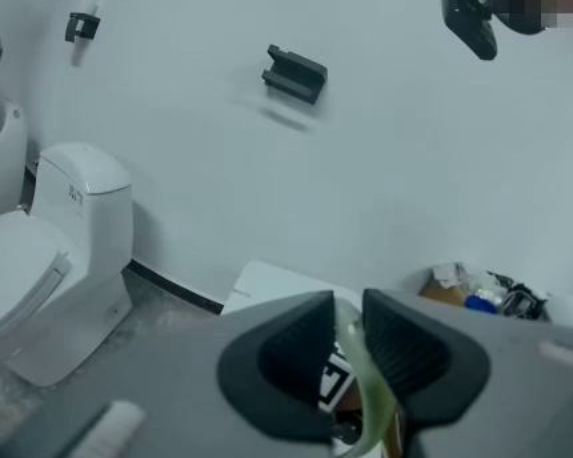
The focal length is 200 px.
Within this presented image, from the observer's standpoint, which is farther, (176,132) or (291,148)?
(176,132)

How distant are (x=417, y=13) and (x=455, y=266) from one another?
96.9cm

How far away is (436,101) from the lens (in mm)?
426

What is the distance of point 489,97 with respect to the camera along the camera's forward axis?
1.163ft

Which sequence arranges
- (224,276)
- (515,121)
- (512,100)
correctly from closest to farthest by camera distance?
(512,100) → (515,121) → (224,276)

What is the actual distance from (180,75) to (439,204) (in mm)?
1030

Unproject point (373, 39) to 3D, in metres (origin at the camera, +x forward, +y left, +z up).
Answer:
(0.391, -0.223, 0.561)

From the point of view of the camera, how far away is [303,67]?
425 millimetres

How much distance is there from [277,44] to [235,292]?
72.9 centimetres

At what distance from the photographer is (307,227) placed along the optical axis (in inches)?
28.17

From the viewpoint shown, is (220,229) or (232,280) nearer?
(220,229)

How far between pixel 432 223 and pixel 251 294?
25.91 inches

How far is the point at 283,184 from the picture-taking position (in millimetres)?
664

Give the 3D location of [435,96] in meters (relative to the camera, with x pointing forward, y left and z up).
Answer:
(0.419, -0.444, 0.410)

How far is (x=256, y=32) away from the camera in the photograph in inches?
18.12

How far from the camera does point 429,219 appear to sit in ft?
1.994

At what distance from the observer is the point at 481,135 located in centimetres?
42.3

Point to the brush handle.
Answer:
[377, 412]
